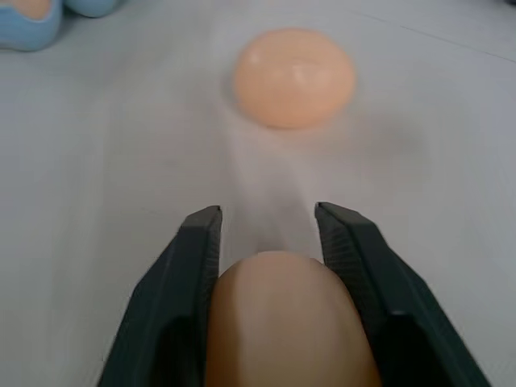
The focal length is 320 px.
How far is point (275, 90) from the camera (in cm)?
12.7
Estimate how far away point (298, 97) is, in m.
0.125
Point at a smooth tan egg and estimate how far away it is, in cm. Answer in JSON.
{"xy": [294, 76], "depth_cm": 12.2}
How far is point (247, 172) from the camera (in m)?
0.129
